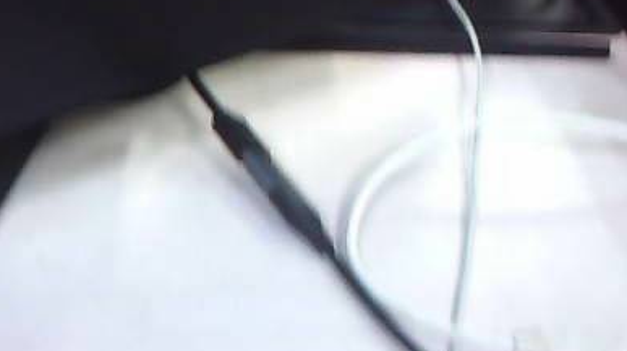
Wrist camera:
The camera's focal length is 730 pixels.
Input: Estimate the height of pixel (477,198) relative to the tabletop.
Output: 0.0 cm.
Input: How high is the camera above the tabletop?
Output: 22.3 cm.
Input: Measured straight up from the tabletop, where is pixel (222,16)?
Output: 7.0 cm.
